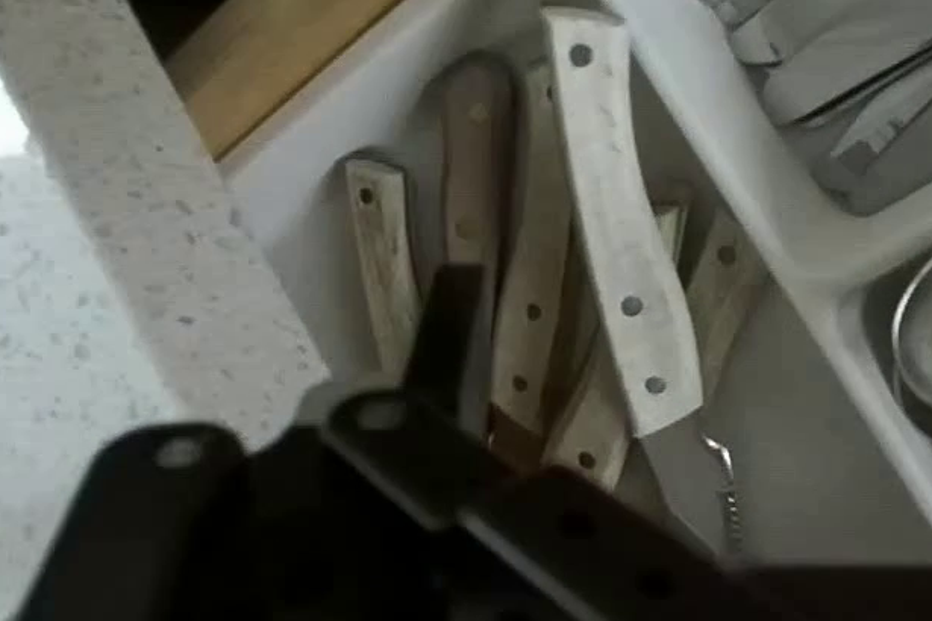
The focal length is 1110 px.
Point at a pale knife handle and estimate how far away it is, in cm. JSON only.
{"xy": [634, 271], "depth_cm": 28.3}
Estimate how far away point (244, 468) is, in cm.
10.8
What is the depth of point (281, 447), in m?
0.117
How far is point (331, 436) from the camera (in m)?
0.111
